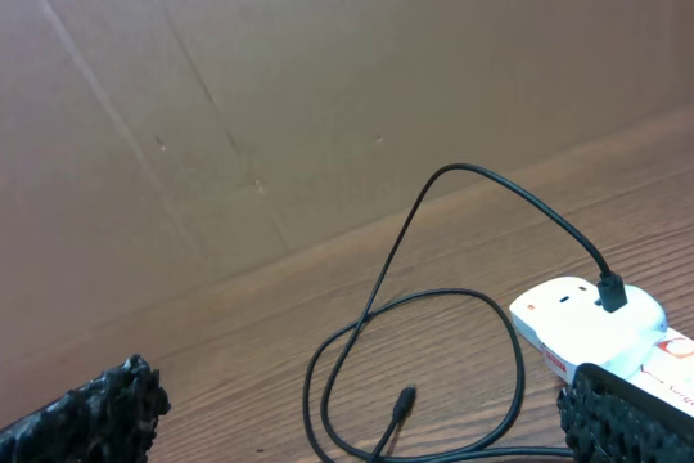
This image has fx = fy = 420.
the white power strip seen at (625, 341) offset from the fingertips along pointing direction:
114 mm
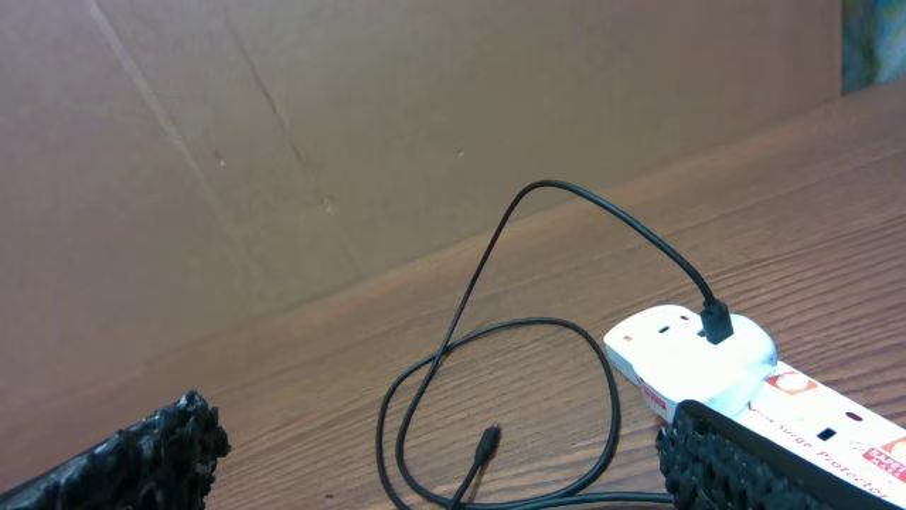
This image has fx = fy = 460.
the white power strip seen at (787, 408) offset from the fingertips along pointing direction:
105 mm
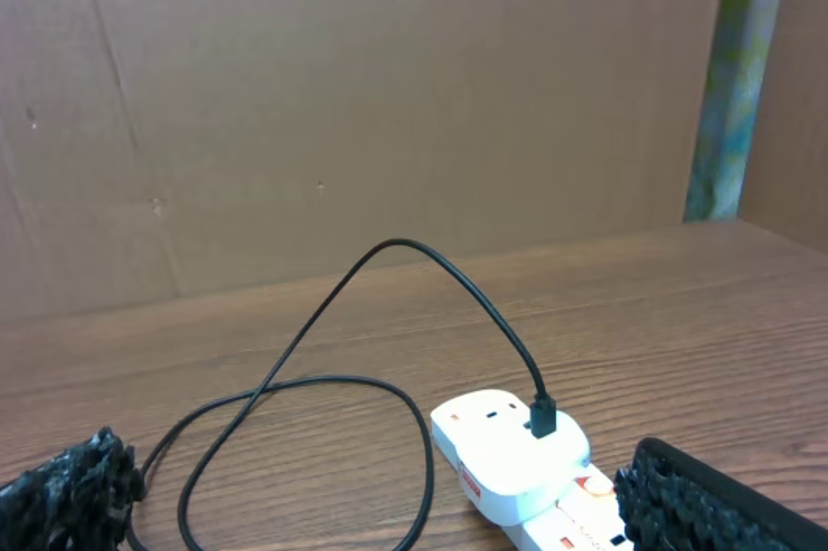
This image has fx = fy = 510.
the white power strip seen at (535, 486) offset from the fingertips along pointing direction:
115 mm
